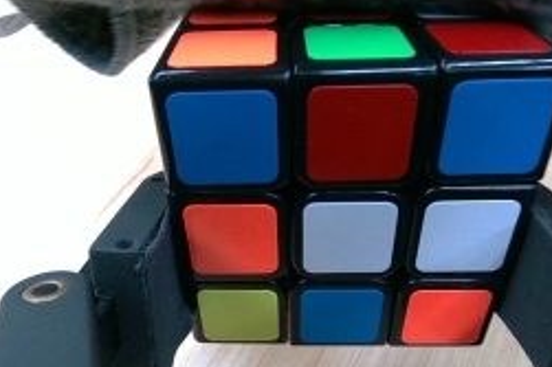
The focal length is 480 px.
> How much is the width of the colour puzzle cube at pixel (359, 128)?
Approx. 6.0cm
